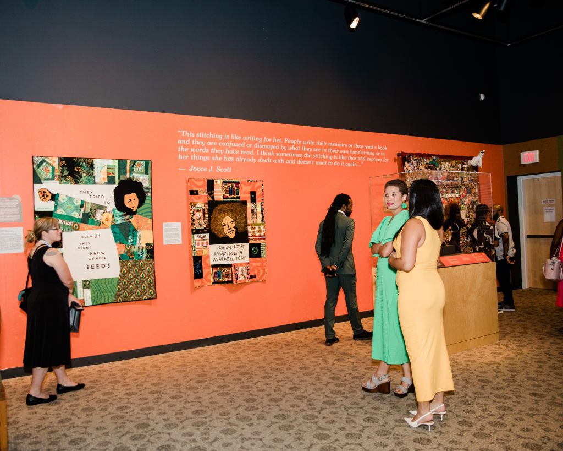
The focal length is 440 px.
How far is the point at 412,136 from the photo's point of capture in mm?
7383

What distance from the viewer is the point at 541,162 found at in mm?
8109

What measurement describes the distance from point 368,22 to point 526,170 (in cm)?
422

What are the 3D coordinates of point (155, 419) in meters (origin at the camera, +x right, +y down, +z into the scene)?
(-0.95, 1.47, 3.31)

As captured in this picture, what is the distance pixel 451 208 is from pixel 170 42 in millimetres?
3781

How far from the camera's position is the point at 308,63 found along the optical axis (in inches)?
247

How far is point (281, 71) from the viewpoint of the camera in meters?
6.02

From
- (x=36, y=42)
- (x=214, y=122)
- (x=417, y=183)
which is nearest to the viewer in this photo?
(x=417, y=183)

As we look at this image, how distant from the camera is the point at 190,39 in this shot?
5.35 meters

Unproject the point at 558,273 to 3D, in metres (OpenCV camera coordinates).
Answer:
(3.31, 0.58, 5.21)

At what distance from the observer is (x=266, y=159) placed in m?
5.85

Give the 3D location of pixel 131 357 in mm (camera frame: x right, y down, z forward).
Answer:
(-1681, 1474, 4902)

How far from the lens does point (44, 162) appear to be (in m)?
4.50

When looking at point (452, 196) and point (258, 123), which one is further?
point (258, 123)

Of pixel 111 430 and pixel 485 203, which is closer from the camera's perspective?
pixel 111 430

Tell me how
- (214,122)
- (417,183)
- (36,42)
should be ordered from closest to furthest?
(417,183) < (36,42) < (214,122)

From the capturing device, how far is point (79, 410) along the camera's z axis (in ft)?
11.6

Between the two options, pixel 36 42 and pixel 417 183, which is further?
pixel 36 42

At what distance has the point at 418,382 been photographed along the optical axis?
113 inches

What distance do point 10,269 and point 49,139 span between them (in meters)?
1.38

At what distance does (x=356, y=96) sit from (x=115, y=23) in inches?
140

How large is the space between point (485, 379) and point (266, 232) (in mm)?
3058

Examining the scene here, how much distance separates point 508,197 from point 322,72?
190 inches
